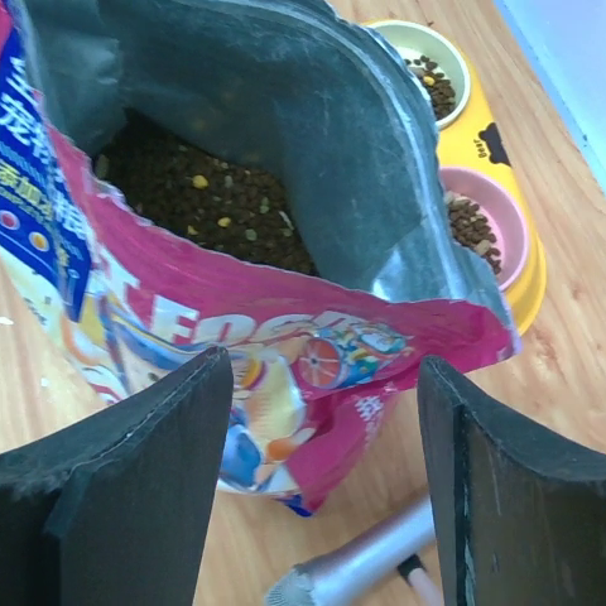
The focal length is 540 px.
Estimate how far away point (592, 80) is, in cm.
58.1
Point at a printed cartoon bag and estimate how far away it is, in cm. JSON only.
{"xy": [158, 308], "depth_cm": 19.1}
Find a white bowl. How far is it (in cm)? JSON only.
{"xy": [414, 38], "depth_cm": 55.3}
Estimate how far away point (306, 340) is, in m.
0.199
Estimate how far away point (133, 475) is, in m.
0.083
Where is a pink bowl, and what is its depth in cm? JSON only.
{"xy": [466, 182], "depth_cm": 49.9}
